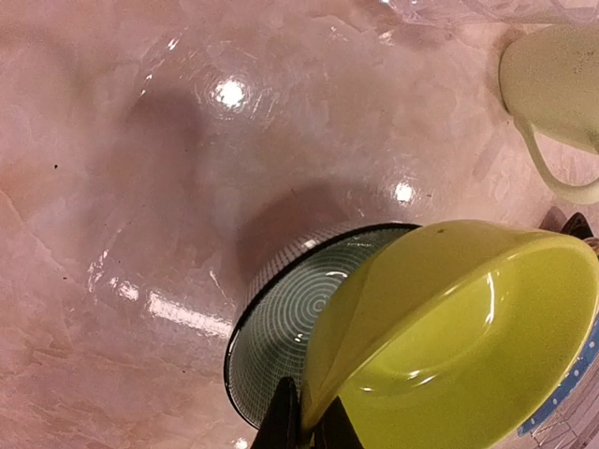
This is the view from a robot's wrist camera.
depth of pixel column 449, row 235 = 8 cm
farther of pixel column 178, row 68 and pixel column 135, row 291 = pixel column 135, row 291
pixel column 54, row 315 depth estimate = 14 cm
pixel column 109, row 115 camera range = 12 cm
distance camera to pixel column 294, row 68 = 14 cm
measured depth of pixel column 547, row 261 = 9 cm
